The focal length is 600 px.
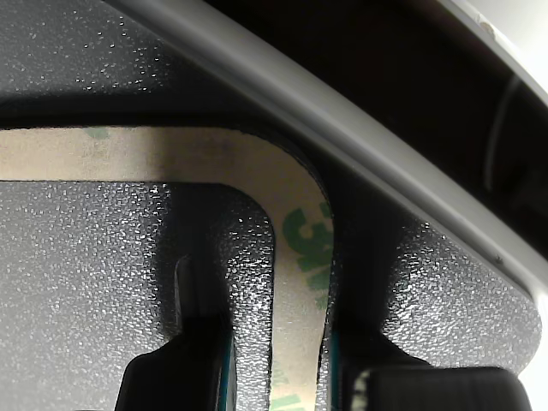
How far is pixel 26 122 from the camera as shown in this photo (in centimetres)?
9.8

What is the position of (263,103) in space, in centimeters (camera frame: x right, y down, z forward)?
(-0.4, -2.0, 10.1)

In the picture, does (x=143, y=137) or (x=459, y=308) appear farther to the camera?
(x=459, y=308)

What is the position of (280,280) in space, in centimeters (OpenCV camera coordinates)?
(-0.1, 1.2, 11.3)

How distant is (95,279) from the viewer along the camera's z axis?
0.387 feet

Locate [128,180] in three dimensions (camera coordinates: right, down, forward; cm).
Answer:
(-2.7, -0.7, 10.1)

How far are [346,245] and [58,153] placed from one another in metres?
0.057

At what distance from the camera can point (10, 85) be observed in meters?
0.096

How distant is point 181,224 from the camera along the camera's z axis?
110 mm

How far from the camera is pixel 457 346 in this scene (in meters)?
0.130

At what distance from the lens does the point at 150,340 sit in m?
0.126

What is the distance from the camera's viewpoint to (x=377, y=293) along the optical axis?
12.0 centimetres

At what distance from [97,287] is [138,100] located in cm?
4.3

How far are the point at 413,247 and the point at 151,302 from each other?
55 mm

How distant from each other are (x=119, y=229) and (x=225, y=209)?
0.072ft

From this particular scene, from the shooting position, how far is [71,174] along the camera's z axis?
100 mm

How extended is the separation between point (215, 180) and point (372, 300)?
0.141 feet

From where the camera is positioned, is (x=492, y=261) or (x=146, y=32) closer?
(x=146, y=32)

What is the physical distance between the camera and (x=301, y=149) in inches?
4.07

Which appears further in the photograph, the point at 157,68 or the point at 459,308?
the point at 459,308
